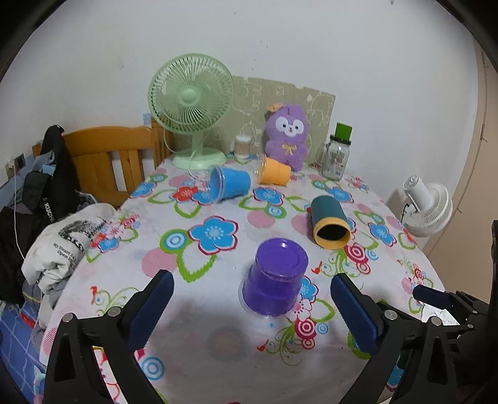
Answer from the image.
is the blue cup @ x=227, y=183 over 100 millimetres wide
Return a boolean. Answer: False
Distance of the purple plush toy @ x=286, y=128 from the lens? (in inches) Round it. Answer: Around 21 inches.
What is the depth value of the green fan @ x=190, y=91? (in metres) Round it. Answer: Roughly 0.35 metres.
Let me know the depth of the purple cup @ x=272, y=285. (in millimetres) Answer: Looks like 175 millimetres.
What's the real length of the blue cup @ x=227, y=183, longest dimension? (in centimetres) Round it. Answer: My estimate is 9 centimetres.
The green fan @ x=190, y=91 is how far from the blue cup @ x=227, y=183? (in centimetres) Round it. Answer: roughly 24 centimetres
